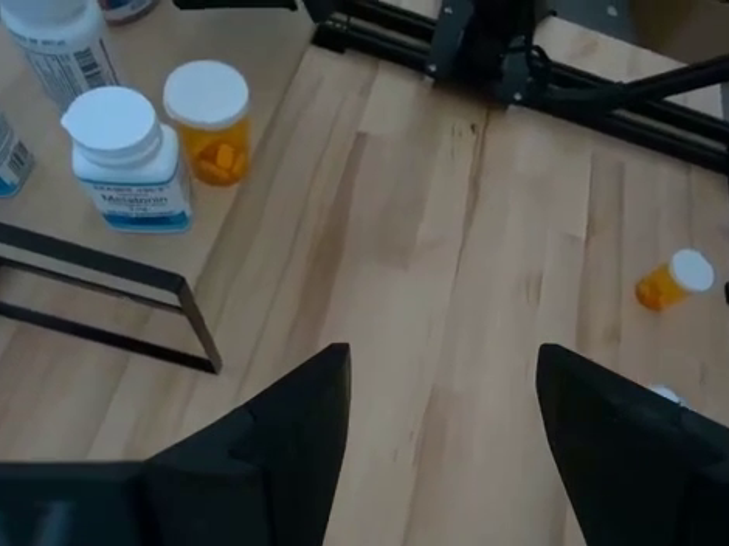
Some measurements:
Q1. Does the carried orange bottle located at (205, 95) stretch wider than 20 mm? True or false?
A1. true

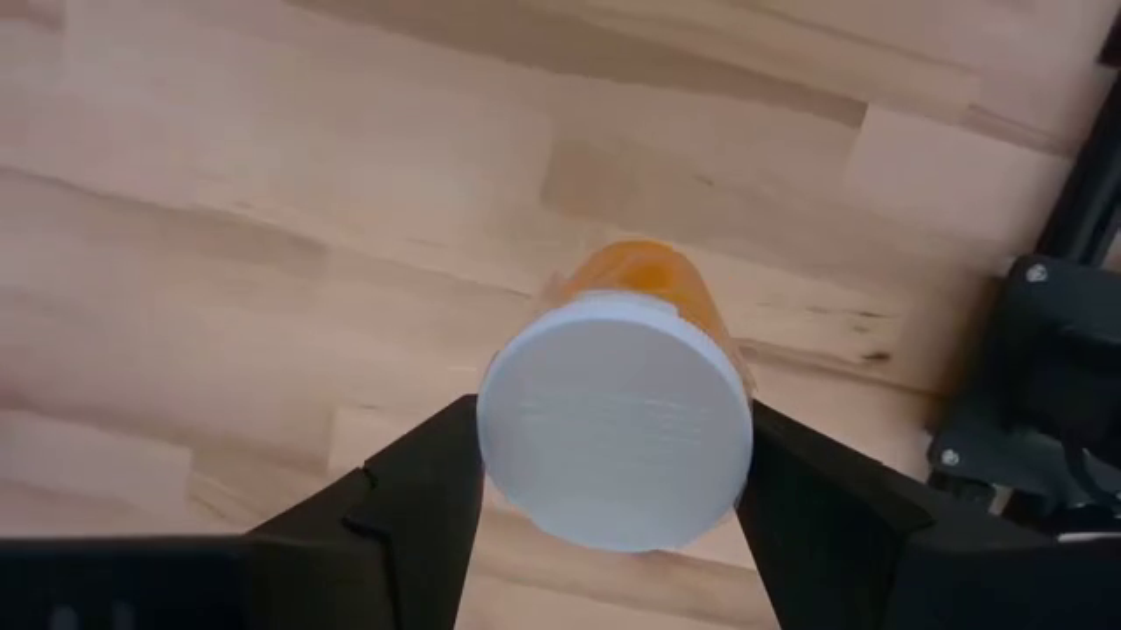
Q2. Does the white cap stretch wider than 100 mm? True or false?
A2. false

